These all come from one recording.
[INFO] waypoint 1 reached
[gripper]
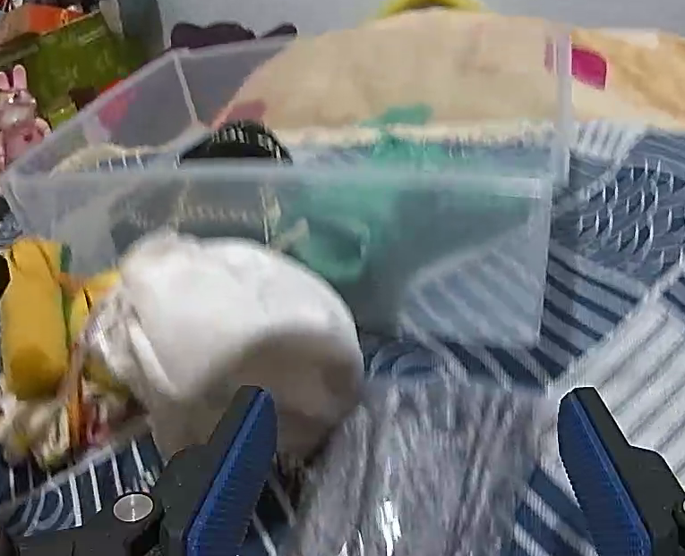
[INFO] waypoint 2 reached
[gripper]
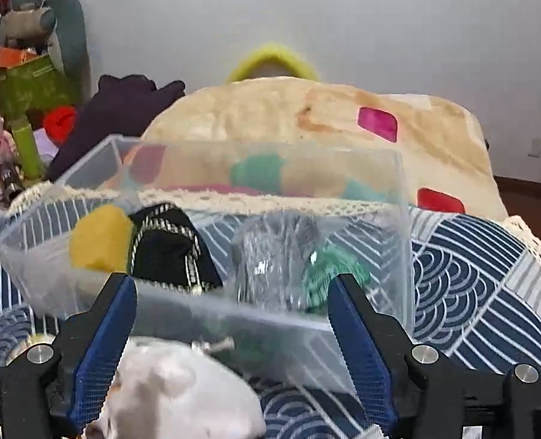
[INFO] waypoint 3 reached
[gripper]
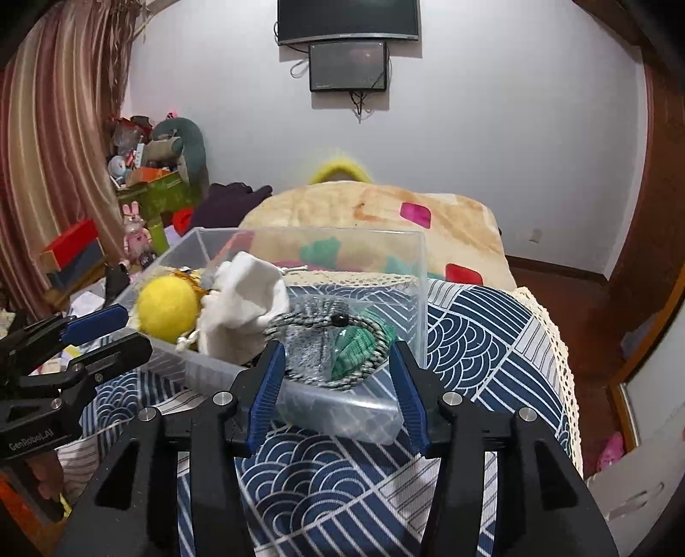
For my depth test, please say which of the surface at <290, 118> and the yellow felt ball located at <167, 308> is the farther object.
The surface at <290, 118>
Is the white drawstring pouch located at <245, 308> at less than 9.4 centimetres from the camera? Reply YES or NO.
NO
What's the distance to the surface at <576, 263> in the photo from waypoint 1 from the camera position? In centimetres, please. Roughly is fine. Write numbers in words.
Twenty-one centimetres
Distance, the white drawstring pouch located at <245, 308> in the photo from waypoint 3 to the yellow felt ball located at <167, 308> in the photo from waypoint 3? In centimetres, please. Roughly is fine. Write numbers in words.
Six centimetres
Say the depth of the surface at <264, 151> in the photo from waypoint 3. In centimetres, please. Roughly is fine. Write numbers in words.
One hundred forty centimetres
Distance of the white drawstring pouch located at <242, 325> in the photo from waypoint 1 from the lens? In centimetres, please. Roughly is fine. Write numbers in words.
Thirteen centimetres
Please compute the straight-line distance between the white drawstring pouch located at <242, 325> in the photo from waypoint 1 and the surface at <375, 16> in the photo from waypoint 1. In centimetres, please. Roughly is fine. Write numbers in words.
One hundred fifty-six centimetres
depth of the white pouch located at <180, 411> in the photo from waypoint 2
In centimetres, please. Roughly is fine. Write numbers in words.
Twelve centimetres
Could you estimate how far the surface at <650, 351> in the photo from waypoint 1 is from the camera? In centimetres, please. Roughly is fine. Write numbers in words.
Seventeen centimetres
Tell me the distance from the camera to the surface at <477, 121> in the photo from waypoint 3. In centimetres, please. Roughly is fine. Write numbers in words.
One hundred five centimetres
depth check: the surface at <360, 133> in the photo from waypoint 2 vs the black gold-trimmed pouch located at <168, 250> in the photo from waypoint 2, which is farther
The surface at <360, 133> in the photo from waypoint 2
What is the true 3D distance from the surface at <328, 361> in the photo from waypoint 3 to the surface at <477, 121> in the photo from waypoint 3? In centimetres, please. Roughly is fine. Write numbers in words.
One hundred forty-nine centimetres
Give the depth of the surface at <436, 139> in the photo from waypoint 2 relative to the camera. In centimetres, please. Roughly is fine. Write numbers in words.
Sixty-nine centimetres
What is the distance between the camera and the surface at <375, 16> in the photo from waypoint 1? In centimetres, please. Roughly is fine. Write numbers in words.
One hundred forty-eight centimetres
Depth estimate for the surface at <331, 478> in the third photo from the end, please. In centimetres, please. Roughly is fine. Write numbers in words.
Fourteen centimetres
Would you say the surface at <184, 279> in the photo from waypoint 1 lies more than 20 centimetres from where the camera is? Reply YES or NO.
NO
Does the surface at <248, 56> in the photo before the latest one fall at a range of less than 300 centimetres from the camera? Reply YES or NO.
YES
